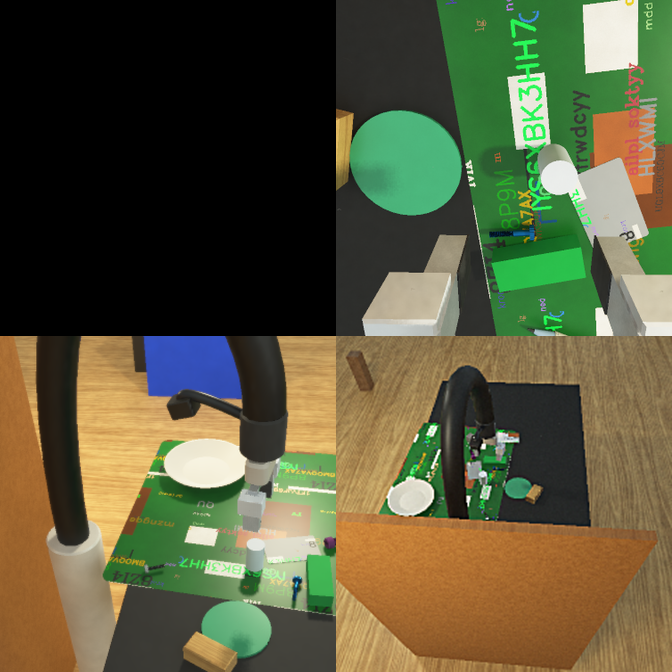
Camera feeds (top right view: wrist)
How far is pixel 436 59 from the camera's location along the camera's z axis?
261 mm

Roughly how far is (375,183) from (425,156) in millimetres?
53

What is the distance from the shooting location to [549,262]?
296 millimetres

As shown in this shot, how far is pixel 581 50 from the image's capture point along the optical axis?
255 mm

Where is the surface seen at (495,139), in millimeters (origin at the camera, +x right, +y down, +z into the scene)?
(-8, -24, 282)

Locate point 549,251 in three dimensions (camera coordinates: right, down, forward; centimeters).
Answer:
(4.1, 7.5, 29.4)

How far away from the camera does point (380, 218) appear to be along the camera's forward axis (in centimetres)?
31.2

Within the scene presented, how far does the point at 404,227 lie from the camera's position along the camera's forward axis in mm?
314

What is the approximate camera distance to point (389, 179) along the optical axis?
0.963ft

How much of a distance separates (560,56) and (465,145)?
0.350 feet

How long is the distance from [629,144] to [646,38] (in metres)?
0.084

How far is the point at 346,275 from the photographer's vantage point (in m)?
0.335

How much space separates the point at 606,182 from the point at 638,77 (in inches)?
3.62

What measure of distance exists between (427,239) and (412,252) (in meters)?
0.022

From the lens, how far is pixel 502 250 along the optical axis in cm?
31.2

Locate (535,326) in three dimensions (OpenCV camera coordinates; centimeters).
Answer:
(3.4, 17.0, 35.1)

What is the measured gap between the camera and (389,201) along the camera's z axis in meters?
0.301
